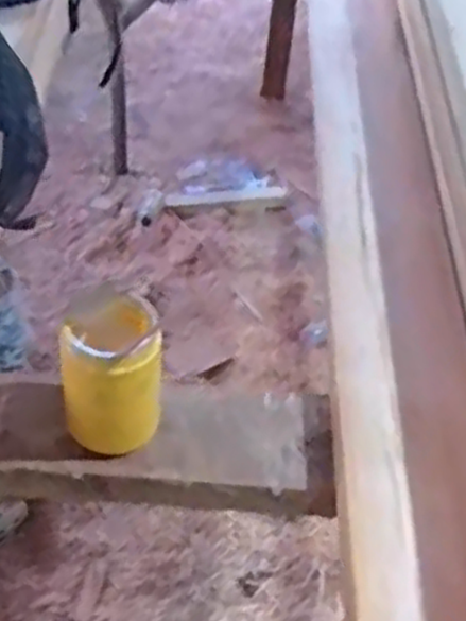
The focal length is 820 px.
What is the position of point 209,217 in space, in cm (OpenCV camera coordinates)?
(-6.8, -26.2, 238.6)

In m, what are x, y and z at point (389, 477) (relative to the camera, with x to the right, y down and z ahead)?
(0.151, 0.162, 0.792)

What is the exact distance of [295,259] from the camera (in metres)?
2.314

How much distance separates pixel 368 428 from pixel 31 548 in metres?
1.021

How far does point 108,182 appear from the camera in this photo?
254.8cm

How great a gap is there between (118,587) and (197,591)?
15.6 centimetres

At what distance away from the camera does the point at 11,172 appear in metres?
0.809

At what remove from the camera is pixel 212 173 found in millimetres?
2585

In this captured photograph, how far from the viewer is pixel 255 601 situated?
5.111 feet

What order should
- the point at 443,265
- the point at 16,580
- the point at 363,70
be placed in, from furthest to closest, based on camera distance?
the point at 16,580
the point at 363,70
the point at 443,265

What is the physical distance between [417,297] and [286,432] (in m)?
0.238

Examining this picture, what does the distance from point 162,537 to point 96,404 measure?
0.988 meters

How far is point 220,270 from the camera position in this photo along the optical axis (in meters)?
2.250

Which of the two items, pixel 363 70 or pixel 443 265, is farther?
pixel 363 70

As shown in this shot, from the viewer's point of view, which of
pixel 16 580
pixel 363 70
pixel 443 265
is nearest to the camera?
pixel 443 265

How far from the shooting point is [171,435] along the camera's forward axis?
836 millimetres

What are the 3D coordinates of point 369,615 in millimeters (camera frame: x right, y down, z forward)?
(116, 260, 686)

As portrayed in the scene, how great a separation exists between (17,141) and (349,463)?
0.443 metres

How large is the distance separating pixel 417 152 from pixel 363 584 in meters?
0.665

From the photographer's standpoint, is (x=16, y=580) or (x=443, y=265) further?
(x=16, y=580)

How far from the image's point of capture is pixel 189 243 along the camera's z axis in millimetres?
2300

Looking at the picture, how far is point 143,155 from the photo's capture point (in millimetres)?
2576
